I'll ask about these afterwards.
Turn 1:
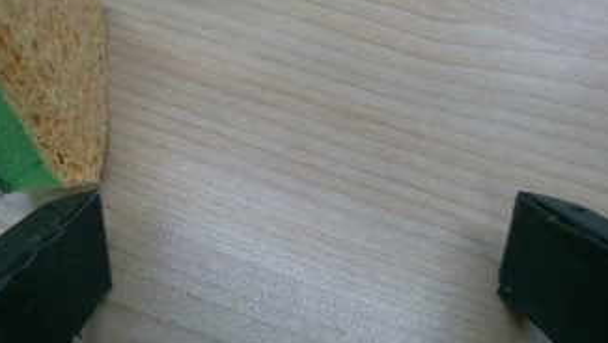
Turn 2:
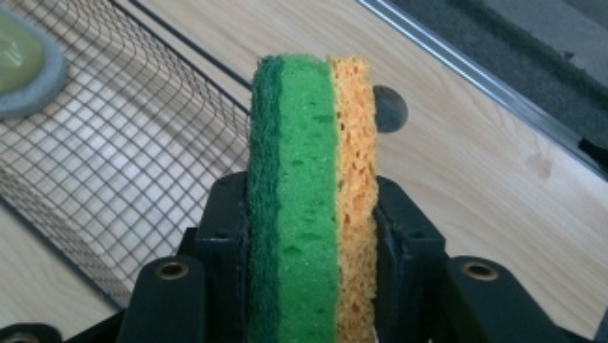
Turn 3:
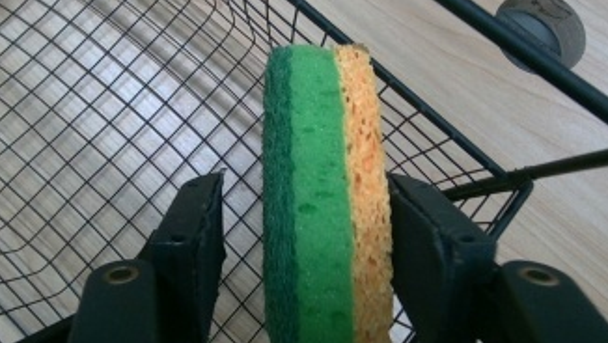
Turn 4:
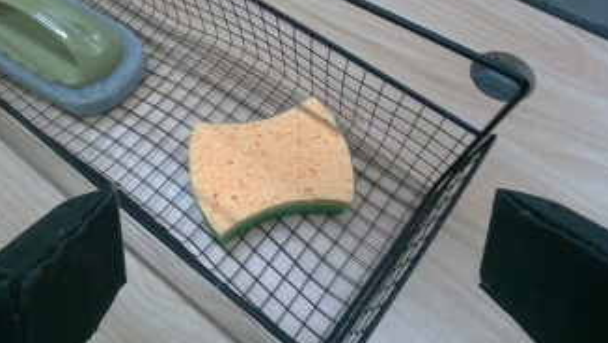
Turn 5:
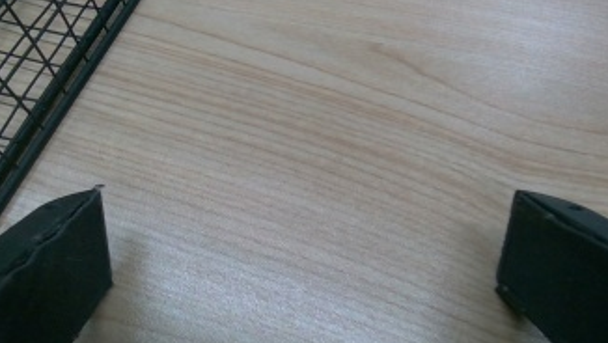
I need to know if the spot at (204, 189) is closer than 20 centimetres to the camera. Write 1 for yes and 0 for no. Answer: 1
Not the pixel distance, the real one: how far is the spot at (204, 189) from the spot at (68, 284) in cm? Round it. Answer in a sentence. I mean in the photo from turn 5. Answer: From the spot at (204, 189) to the spot at (68, 284) it is 4 centimetres.
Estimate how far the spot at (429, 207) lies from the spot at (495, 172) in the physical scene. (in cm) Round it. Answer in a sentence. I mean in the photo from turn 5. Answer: Taking depth into account, the spot at (495, 172) and the spot at (429, 207) are 2 centimetres apart.
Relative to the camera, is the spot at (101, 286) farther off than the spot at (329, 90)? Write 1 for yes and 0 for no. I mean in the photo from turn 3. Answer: 0
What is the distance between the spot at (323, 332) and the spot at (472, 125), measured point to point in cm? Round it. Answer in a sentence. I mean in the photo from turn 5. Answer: The direct distance between the spot at (323, 332) and the spot at (472, 125) works out to 7 centimetres.
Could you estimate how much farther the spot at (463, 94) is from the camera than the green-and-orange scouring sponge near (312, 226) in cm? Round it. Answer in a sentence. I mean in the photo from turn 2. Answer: The distance from the camera to the spot at (463, 94) exceeds that to the green-and-orange scouring sponge near (312, 226) by 33 centimetres.
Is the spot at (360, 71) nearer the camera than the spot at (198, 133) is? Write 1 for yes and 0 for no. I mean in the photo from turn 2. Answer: 1
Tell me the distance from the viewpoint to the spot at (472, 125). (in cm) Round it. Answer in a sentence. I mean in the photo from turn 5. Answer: The range from the camera to the spot at (472, 125) is 12 centimetres.
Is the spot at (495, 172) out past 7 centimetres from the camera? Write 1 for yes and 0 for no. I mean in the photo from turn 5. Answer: 1
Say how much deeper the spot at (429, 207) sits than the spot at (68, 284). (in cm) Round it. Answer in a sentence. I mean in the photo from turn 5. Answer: Along the optical axis, the spot at (429, 207) is offset behind the spot at (68, 284) by 4 centimetres.
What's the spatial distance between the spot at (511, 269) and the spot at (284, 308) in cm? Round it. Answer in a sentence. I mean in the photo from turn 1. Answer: The spot at (511, 269) and the spot at (284, 308) are 5 centimetres apart.
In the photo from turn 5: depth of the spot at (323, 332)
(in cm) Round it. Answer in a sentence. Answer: The depth of the spot at (323, 332) is 9 centimetres.
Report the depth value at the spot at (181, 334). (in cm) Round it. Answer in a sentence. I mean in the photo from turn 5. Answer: Relative to the camera, the spot at (181, 334) sits at a depth of 9 centimetres.
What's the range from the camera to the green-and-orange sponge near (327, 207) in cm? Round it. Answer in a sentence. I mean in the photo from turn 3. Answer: The green-and-orange sponge near (327, 207) lies at roughly 8 centimetres from the camera.
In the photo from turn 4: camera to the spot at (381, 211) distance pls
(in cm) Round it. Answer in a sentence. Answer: The scene depth at the spot at (381, 211) is 27 centimetres.
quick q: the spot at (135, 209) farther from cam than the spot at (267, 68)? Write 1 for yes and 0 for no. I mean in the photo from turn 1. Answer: 0
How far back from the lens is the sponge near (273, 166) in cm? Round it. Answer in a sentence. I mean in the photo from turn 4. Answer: The distance between the lens and the sponge near (273, 166) is 25 centimetres.
